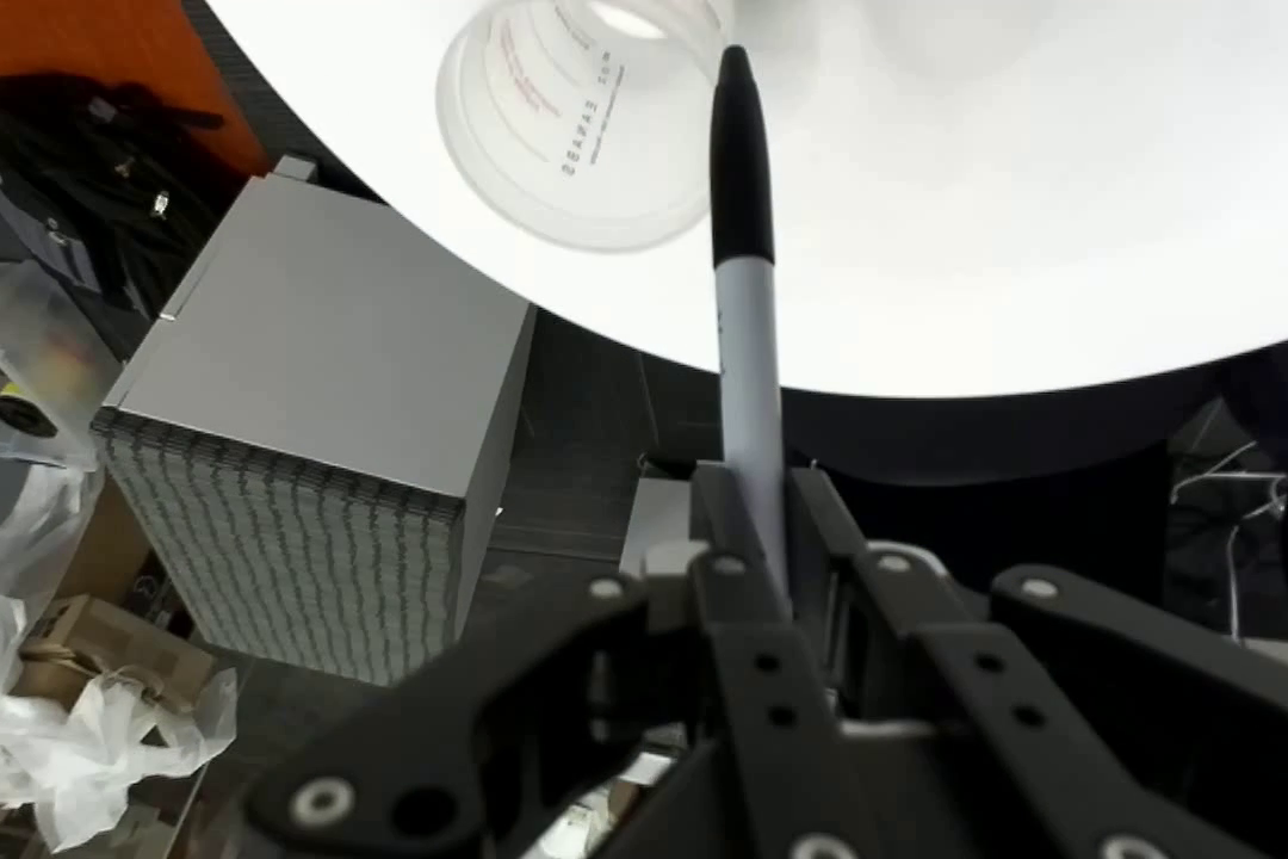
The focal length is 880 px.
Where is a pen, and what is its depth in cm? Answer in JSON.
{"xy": [745, 322], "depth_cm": 16.6}
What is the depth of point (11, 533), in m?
2.080
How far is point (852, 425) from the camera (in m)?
1.005
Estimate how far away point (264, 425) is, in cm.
117.6
